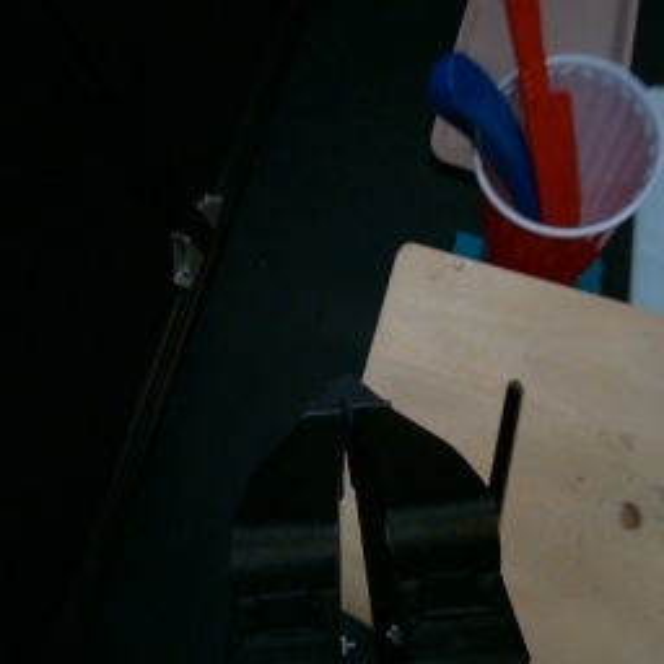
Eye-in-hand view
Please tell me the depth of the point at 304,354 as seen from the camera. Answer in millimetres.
approx. 397 mm
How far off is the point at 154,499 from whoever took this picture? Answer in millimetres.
approx. 381 mm
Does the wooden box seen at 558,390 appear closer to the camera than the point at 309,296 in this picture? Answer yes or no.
yes
